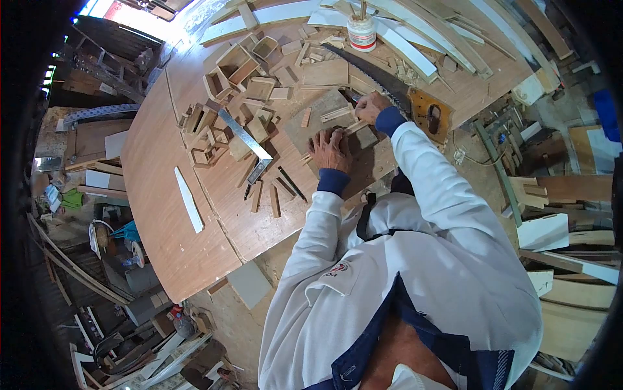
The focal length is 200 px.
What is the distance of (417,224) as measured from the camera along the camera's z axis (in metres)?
0.402

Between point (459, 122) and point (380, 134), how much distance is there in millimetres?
249

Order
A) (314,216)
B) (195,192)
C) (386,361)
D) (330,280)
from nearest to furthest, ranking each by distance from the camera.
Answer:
(386,361) < (330,280) < (314,216) < (195,192)

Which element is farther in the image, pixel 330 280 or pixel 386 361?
pixel 330 280

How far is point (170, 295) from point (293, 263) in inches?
41.16

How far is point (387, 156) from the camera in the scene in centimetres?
50.4

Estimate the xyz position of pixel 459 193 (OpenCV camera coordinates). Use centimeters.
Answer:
(22.9, -1.4, 27.5)

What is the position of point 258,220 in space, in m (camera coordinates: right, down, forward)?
(-0.203, 0.059, 0.615)

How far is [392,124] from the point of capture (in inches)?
14.02

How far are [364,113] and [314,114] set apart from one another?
158mm

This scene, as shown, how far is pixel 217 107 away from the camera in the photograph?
61.0 centimetres

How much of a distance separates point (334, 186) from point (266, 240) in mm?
302

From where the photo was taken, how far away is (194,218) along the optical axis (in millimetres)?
686

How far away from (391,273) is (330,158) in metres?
0.282

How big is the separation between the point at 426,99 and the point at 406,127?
201 millimetres

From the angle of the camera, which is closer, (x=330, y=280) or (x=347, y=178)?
(x=330, y=280)

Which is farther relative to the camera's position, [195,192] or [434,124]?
[195,192]

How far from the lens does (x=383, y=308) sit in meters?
0.176

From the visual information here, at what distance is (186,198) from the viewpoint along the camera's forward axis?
68.8cm

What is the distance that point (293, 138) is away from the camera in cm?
52.0

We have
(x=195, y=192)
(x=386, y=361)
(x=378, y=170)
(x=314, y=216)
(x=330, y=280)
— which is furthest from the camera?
(x=195, y=192)

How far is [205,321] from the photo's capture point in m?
1.781

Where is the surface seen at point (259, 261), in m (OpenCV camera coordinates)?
(-0.509, 0.481, 1.516)
